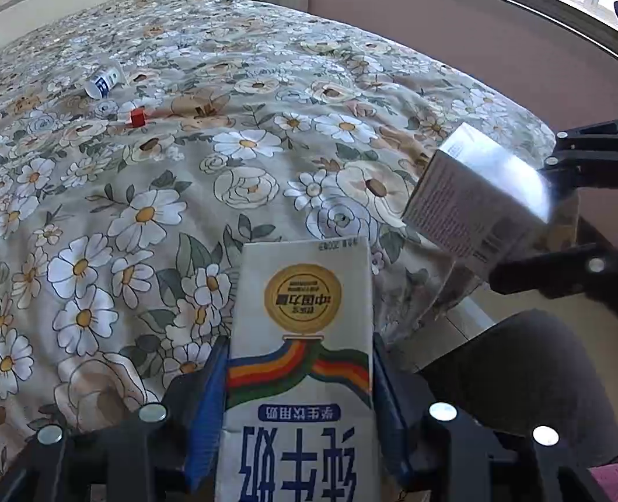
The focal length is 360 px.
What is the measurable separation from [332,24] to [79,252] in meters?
0.86

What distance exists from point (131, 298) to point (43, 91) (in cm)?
71.1

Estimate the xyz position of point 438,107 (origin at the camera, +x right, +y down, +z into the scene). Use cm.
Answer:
(21.2, -23.5, 52.6)

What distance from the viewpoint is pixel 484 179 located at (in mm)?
135

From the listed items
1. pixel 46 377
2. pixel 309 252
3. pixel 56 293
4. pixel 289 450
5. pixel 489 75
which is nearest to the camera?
pixel 289 450

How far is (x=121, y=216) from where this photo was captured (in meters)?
0.33

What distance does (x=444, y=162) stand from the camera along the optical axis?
0.15m

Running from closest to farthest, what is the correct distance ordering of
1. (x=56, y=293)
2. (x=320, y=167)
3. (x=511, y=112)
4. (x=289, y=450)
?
1. (x=289, y=450)
2. (x=56, y=293)
3. (x=320, y=167)
4. (x=511, y=112)

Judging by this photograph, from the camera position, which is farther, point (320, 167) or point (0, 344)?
point (320, 167)

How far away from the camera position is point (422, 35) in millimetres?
1322

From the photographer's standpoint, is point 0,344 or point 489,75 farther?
point 489,75

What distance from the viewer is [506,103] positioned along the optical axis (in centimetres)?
57.2

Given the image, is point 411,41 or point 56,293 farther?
point 411,41

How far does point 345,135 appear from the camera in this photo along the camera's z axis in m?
0.42

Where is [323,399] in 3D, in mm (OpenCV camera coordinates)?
(4, 42, 96)

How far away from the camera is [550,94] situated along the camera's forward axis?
3.251 ft

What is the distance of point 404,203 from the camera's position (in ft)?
1.20

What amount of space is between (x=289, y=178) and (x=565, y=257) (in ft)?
0.92

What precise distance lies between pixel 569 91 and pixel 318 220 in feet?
3.97

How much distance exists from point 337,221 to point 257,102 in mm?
261

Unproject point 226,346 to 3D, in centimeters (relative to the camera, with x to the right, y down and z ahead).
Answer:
(-2.7, 3.1, 11.0)

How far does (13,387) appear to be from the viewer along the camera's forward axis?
0.20 meters

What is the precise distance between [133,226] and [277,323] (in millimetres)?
258
